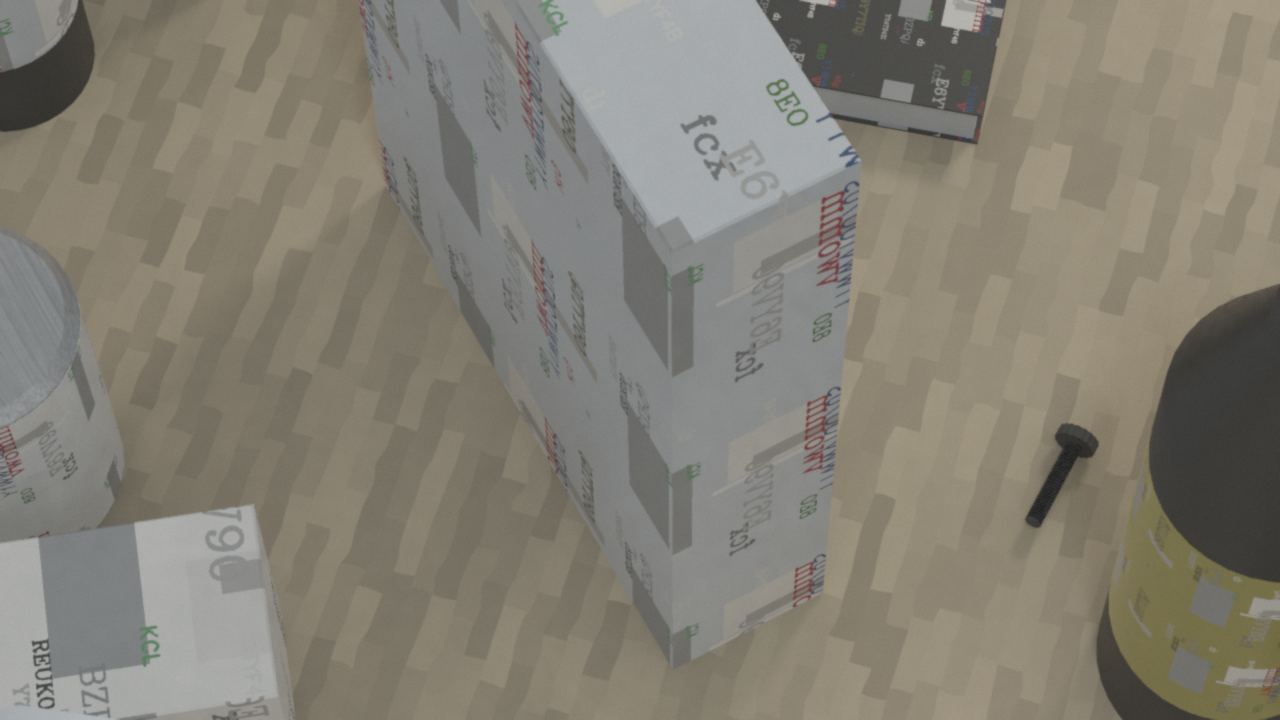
Q1. Tell me: the point at column 414, row 237 or the box at pixel column 641, row 273, which is nearer the camera?
A: the box at pixel column 641, row 273
B: the point at column 414, row 237
A1. A

Q2. How far back from the lens is the point at column 848, row 413?
A: 3.065 m
B: 1.240 m
C: 1.950 m
A2. B

Q3. Pick the farther one: the point at column 716, row 50 or the bolt at pixel column 1072, row 449.
A: the bolt at pixel column 1072, row 449
B: the point at column 716, row 50
A3. A

